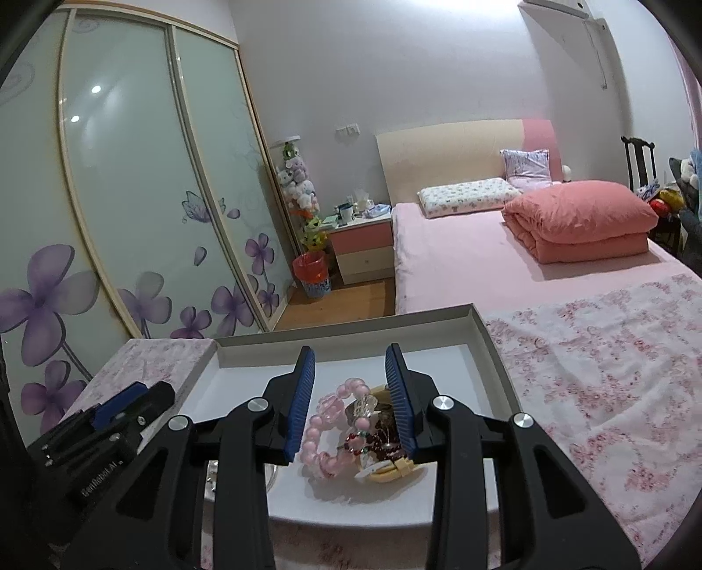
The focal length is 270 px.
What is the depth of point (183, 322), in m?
1.059
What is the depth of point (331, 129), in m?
1.810
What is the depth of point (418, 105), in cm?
162.5
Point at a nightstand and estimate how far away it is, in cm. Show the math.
Position in the image: (362, 244)
Edge pixels: (358, 218), (369, 280)
Size in pixels = sqrt((369 - 358)**2 + (280 - 218)**2) = 63 px
Real size ~ 45.9 cm
Distance from the camera = focal length * real size / size in pixels = 270 * 45.9 / 63 = 196.7 cm
